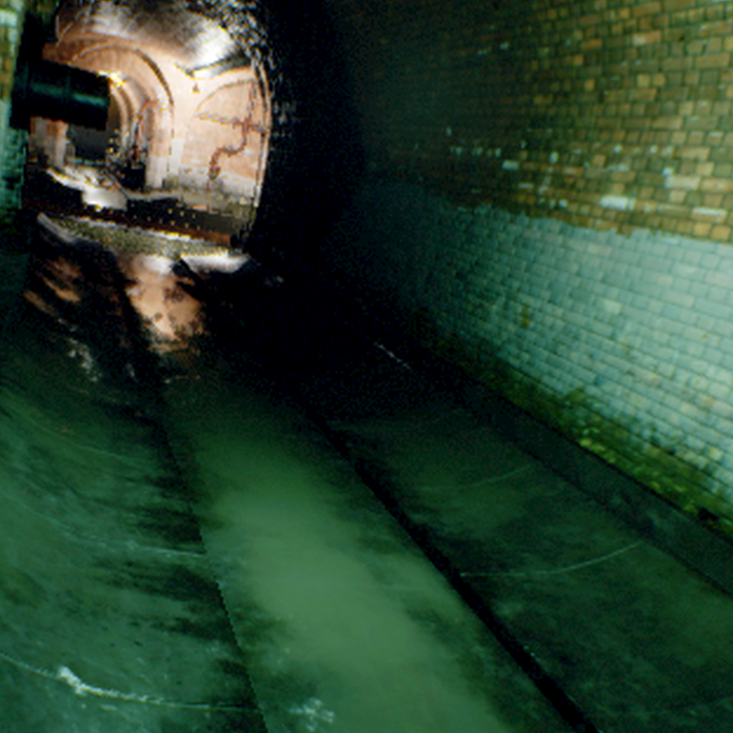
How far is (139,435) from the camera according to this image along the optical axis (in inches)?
219

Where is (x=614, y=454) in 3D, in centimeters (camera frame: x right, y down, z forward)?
(178, 70, 596)

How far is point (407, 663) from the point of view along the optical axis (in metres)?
3.89

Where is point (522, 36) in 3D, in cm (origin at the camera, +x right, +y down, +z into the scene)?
(129, -287, 743)

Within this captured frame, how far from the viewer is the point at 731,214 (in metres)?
5.42

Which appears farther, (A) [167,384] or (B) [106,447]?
(A) [167,384]

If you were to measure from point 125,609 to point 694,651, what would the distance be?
3097 mm

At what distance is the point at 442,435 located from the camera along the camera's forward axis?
23.3ft

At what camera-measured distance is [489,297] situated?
7.78 metres

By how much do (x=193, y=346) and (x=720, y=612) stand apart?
6.40 m

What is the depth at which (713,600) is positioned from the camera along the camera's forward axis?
15.4ft

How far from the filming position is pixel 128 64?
1082 inches

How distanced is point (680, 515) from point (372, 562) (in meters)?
2.00

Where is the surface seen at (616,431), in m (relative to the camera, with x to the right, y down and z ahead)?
(1.79, 0.53, 5.99)

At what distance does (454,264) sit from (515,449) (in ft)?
8.52

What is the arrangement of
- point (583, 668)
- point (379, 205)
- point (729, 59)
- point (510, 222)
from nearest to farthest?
point (583, 668)
point (729, 59)
point (510, 222)
point (379, 205)

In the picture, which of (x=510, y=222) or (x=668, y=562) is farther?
(x=510, y=222)

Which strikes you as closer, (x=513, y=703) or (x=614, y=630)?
(x=513, y=703)

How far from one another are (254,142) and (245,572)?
2788cm

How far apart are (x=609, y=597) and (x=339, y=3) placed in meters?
8.62

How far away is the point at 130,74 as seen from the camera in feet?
90.9

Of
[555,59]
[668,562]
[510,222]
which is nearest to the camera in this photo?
[668,562]

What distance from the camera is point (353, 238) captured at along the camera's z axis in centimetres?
1114
